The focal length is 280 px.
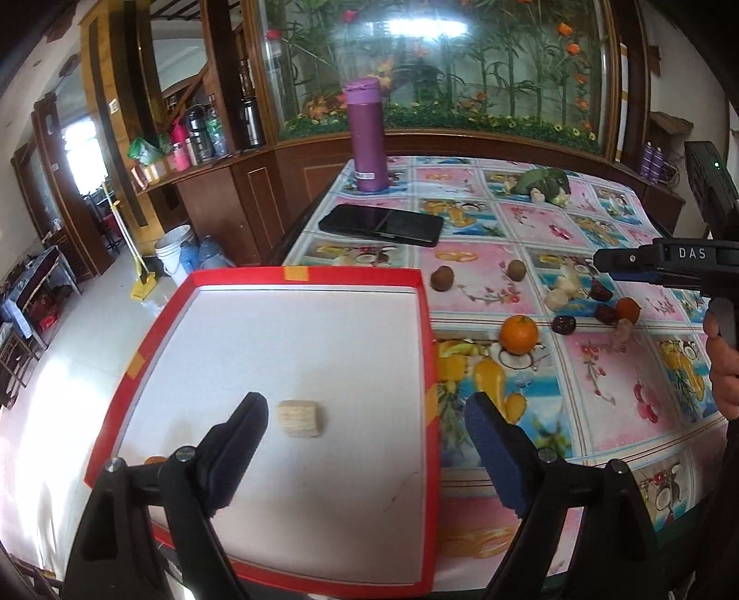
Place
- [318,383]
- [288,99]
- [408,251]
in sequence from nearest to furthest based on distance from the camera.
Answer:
[318,383] < [408,251] < [288,99]

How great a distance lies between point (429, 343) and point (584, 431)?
15.2cm

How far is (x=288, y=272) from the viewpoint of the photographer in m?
0.282

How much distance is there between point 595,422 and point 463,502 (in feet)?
0.430

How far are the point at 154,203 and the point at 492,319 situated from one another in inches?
83.56

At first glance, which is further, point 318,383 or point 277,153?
point 277,153

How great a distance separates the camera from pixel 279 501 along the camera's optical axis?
15.2 cm

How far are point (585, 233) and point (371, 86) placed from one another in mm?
435

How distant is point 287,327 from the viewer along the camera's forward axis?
0.845 ft

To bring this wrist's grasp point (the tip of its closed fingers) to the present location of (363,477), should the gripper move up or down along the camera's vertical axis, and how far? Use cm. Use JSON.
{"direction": "down", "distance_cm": 6.9}

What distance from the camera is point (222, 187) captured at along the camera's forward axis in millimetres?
1239

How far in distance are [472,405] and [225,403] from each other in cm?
18.6

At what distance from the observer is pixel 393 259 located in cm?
33.8

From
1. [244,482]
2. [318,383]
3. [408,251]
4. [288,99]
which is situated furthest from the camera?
[288,99]

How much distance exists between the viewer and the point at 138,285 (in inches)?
68.93

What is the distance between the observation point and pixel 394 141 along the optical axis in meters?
1.127

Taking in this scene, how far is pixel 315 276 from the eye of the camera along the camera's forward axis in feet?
0.932

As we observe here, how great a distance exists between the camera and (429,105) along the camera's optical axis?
1.054 metres

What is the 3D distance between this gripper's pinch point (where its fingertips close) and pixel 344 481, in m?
0.079

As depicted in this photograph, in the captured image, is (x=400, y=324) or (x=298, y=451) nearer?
(x=298, y=451)

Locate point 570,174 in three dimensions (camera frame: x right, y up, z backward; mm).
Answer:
(494, 346, -486)

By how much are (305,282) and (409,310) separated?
11.1 cm

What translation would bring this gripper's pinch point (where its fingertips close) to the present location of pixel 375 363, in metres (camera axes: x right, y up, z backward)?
(0.009, -0.002, -0.096)

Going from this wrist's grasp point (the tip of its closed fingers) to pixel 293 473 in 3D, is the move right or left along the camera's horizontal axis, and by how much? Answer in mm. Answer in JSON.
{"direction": "left", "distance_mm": 48}

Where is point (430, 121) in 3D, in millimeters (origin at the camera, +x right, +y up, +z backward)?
(312, 940, -1094)

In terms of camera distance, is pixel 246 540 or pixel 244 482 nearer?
pixel 246 540

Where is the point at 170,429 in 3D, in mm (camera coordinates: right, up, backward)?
(-161, -92, -182)
